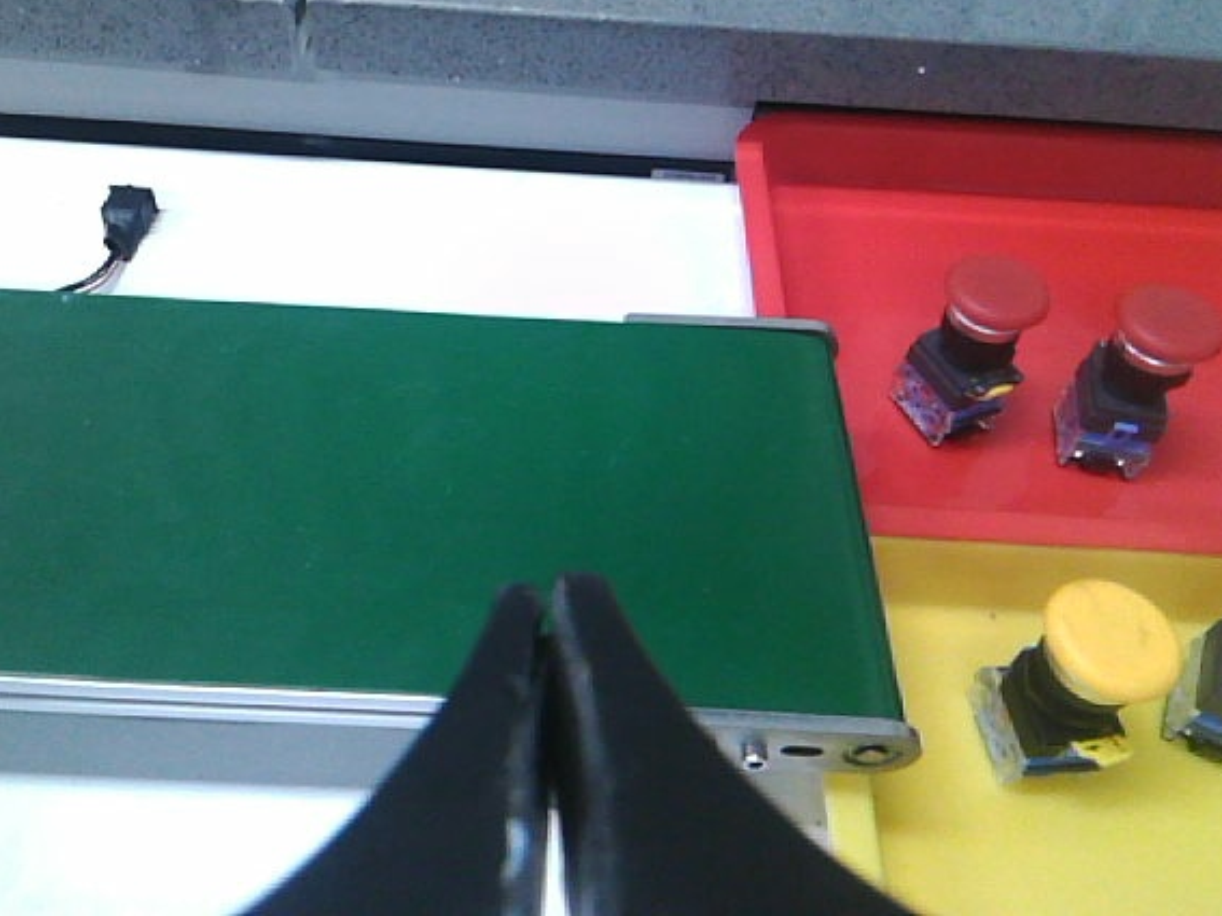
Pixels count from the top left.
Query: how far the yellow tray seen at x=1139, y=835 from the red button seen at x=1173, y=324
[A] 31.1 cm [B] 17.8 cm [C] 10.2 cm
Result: [B]
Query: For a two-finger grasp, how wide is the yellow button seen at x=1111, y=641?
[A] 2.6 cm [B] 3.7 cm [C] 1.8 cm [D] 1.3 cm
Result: [B]
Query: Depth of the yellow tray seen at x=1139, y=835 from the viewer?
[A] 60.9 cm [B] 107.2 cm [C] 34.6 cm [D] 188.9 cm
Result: [C]
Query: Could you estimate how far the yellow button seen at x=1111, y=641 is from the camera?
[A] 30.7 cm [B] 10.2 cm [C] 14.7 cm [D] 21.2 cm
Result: [A]
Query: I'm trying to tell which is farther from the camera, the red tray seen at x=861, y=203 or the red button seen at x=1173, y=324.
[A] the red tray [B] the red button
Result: [A]
